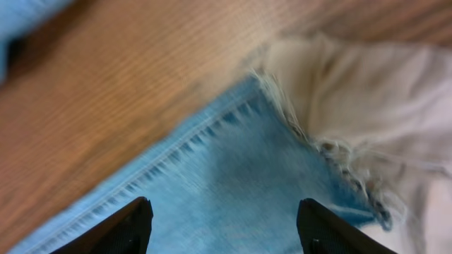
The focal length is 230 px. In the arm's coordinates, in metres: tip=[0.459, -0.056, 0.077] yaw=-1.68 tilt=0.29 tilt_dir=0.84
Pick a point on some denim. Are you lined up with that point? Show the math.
Denim: pixel (224, 177)
Going straight down, the gripper lands at: (249, 147)
Gap right in the image: about -0.018 m
Gap up in the image: about -0.027 m
Image right, in the arm's axes = (cos(yaw), sin(yaw)) = (cos(-1.68), sin(-1.68)) = (-0.109, -0.994)
Image up, in the arm's axes = (-sin(yaw), cos(yaw)) = (0.994, -0.109)
Move = gap right * image right + gap up * image up = -0.018 * (-0.109, -0.994) + (-0.027) * (0.994, -0.109) = (-0.025, 0.021) m
Target = tip + move = (0.459, -0.056) + (-0.025, 0.021) = (0.434, -0.035) m
Length of the move = sqrt((-0.025)^2 + 0.021^2) = 0.033 m
Lined up (within 0.02 m)? 0.033 >= 0.02, so no
